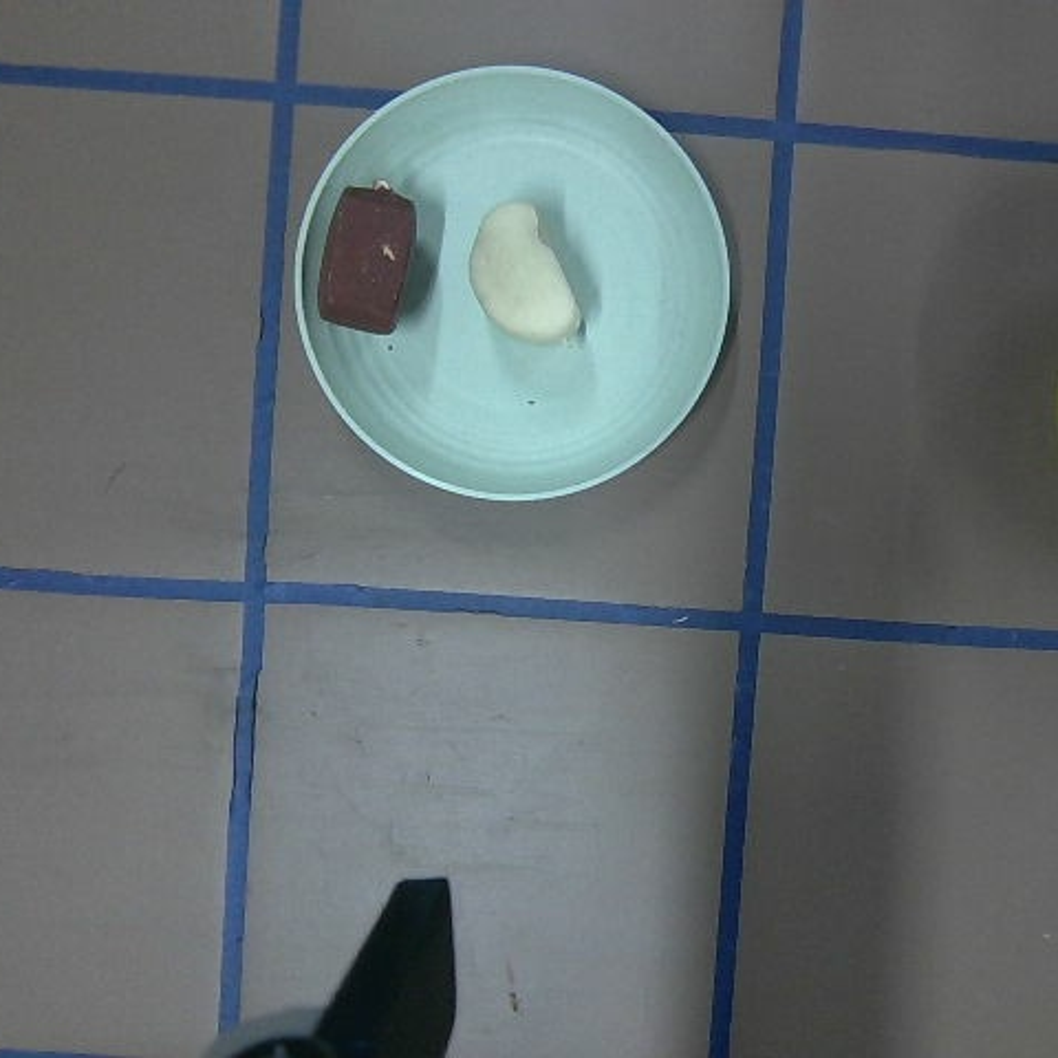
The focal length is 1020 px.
Operator: Need the cream bun at x=525, y=274's length. In cm, please.
Robot: 6.3 cm
Operator: the cream bun at x=525, y=274 how wide
In cm, please.
Robot: 4.0 cm
Operator: For a two-finger grasp, how wide is the brown bun at x=371, y=258? In cm, please.
Robot: 3.5 cm
Operator: How far back from the lens is the cream bun at x=525, y=274? In cm, please.
Robot: 45.2 cm
Operator: Length of the brown bun at x=371, y=258? In cm, please.
Robot: 6.4 cm
Operator: If I'm looking through this camera, how far away is the brown bun at x=371, y=258? In cm, please.
Robot: 44.9 cm
